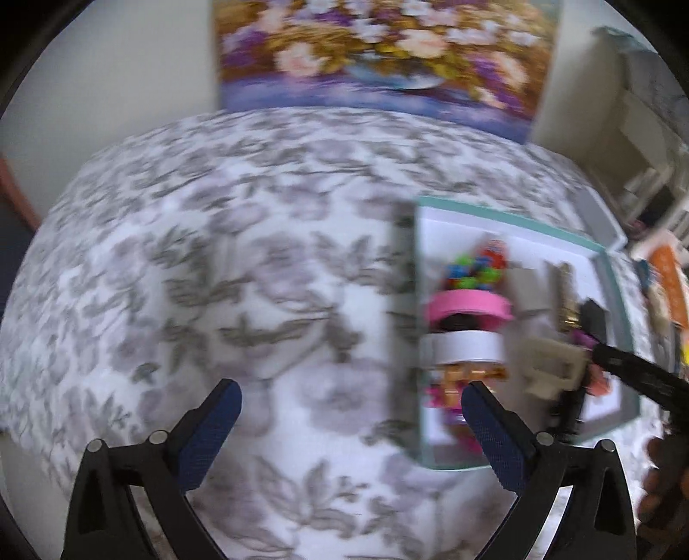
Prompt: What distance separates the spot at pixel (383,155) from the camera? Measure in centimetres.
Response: 30

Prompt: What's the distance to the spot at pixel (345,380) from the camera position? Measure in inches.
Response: 7

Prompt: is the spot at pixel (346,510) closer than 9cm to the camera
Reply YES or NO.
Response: NO.

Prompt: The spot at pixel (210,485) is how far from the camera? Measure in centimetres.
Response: 14

